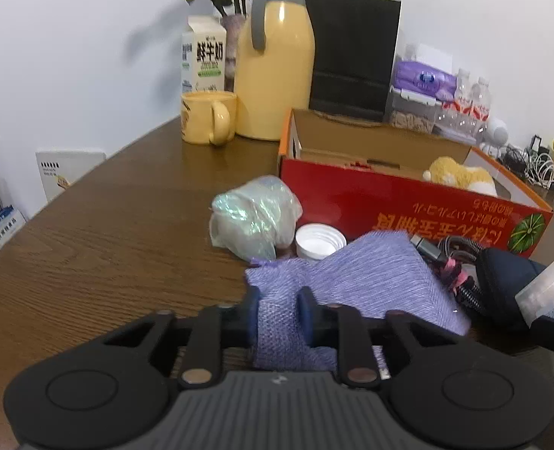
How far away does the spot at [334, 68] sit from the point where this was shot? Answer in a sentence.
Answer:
The spot at [334, 68] is at a depth of 520 mm.
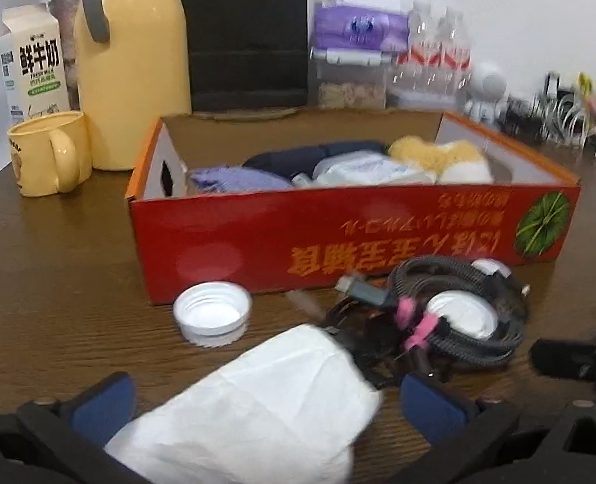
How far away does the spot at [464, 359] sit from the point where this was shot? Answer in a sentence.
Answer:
The spot at [464, 359] is at a depth of 191 mm.
